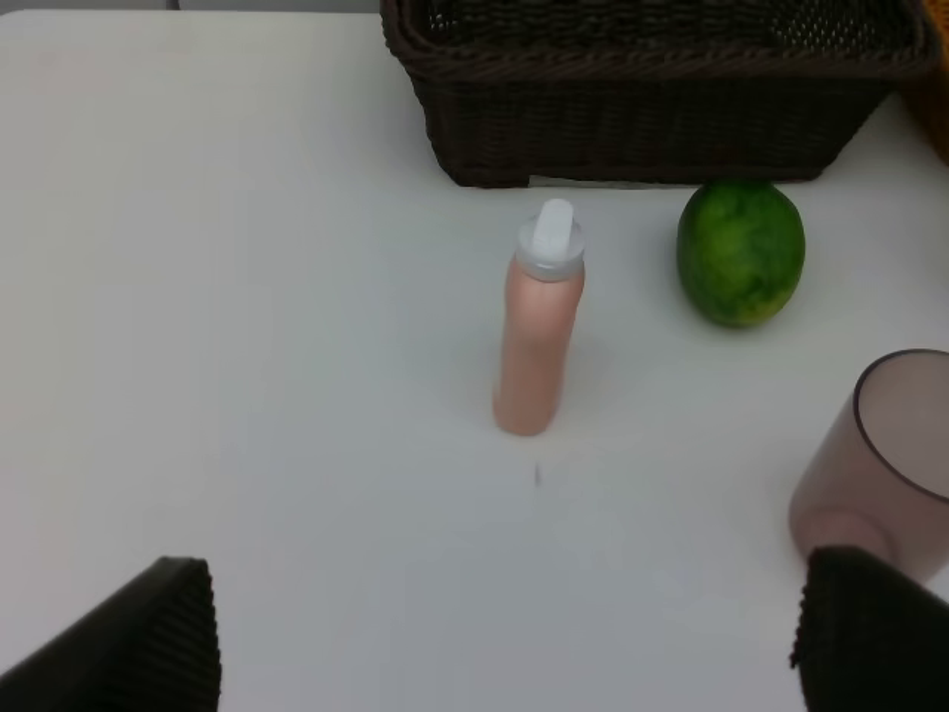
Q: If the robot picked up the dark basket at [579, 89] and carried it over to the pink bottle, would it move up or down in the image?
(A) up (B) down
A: B
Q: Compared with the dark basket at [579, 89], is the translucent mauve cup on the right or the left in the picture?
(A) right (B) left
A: A
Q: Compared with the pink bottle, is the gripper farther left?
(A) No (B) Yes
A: B
